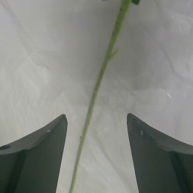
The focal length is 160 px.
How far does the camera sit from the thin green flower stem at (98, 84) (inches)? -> Roughly 7.2 in.
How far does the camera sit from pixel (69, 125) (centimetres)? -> The depth is 22.2 cm.
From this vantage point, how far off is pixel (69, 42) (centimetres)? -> That's 17.0 cm.
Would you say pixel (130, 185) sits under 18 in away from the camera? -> yes
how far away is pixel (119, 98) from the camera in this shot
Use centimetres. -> About 18.2 cm.
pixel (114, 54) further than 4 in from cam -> yes
